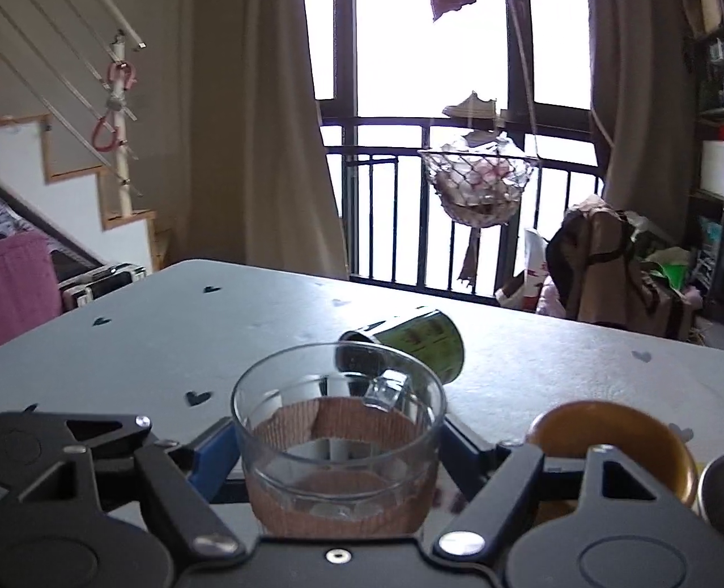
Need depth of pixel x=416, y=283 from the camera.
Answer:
That's 217.3 centimeters.
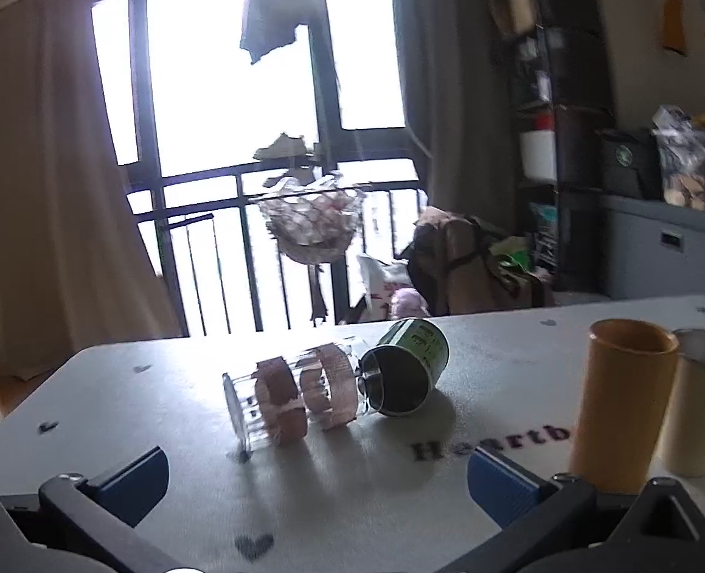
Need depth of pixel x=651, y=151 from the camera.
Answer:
That's 111.2 centimeters.
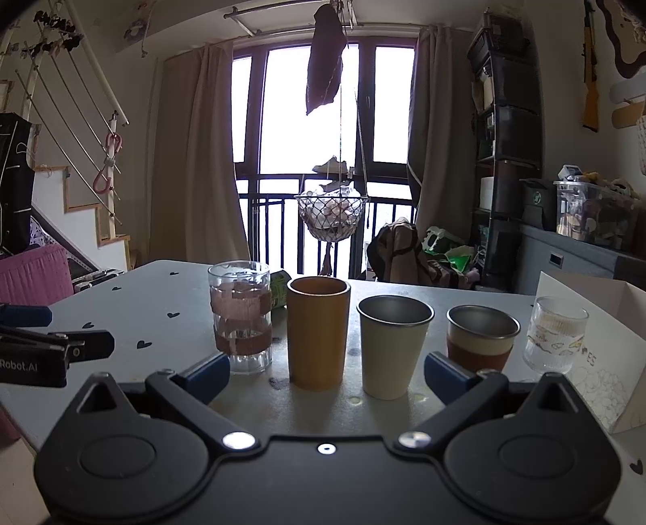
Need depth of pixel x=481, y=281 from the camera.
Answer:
That's 142.1 centimeters.
